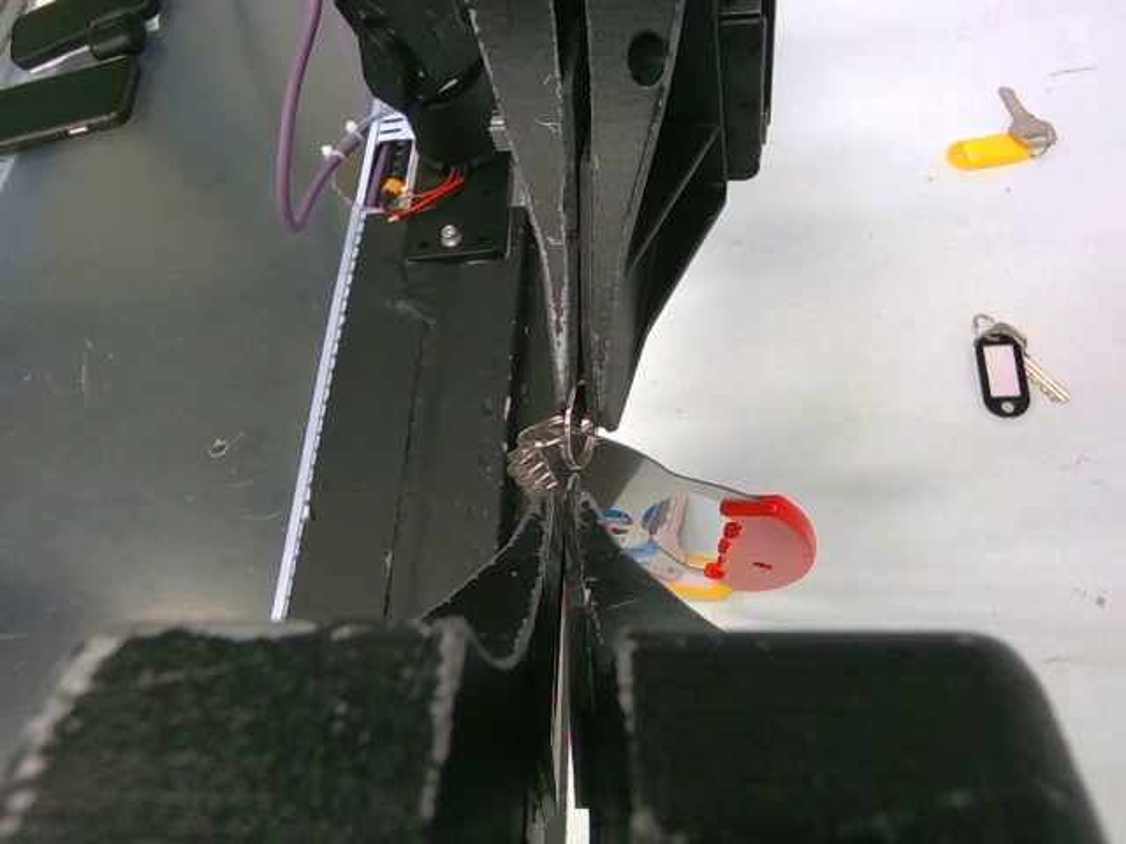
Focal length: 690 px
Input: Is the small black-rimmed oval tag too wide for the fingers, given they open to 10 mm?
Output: Yep.
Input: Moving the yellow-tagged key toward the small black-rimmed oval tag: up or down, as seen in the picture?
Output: Down.
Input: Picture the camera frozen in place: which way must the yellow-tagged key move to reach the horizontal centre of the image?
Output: Left.
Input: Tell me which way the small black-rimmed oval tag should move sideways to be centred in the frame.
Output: Left.
